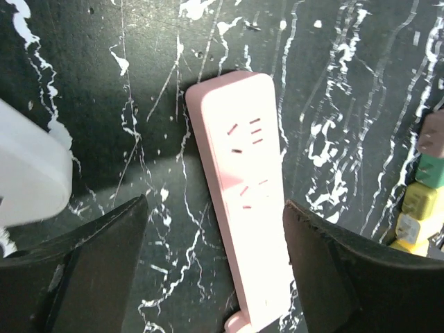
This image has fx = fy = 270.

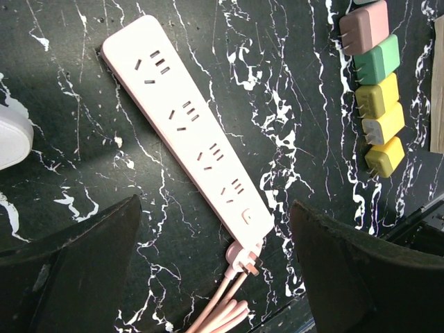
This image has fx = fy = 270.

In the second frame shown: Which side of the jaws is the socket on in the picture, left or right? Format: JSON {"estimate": "left"}
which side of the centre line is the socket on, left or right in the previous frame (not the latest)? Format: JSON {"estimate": "right"}
